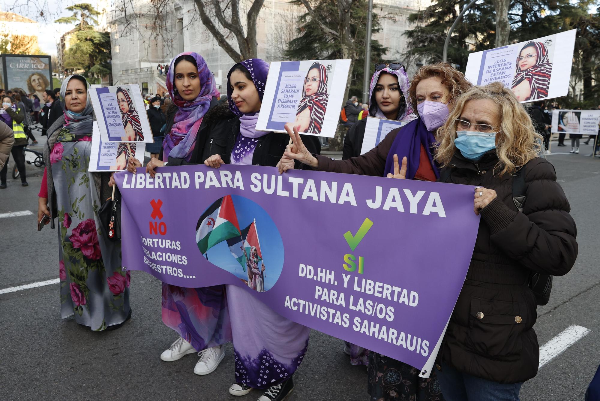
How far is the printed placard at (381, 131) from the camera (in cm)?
287.9
